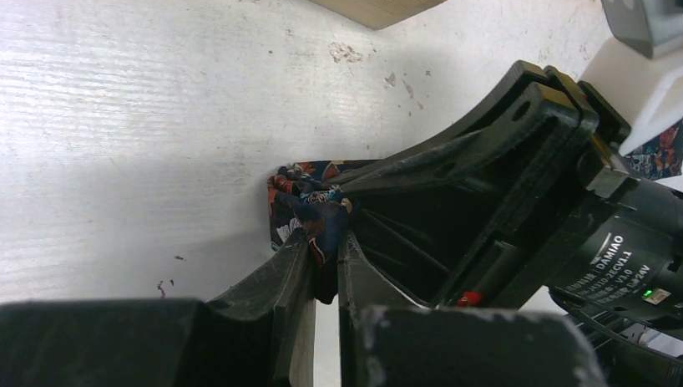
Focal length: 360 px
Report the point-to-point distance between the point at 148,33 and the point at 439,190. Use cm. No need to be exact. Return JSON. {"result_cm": 14}
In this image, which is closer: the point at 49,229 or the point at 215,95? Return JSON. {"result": "point at 49,229"}
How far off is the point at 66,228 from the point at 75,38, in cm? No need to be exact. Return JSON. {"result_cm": 7}
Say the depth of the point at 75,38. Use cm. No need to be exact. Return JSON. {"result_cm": 14}
